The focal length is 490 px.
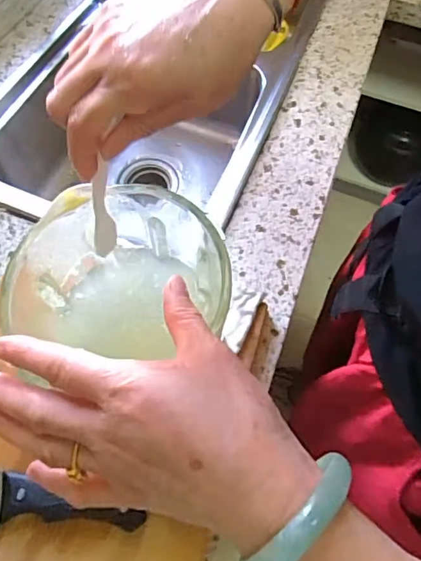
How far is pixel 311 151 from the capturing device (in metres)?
0.664

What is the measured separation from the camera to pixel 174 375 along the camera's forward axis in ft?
0.874

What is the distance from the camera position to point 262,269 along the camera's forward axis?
0.604 m

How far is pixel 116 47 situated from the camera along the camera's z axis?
22.1 centimetres

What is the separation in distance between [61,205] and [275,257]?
31.7 centimetres

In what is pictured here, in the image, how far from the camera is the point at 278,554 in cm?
24.1

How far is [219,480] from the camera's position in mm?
250

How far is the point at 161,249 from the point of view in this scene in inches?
17.15

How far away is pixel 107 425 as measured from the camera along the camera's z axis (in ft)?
0.879

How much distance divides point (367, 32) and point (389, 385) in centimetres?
61.0

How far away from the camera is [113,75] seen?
0.730 ft

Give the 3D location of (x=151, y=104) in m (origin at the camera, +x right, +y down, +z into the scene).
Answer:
(-0.030, -0.090, 0.235)

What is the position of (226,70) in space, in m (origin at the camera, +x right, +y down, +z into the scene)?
(0.008, -0.110, 0.236)

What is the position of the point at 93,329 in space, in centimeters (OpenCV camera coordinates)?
(-9.3, 3.1, 42.6)

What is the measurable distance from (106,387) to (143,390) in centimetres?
1.9
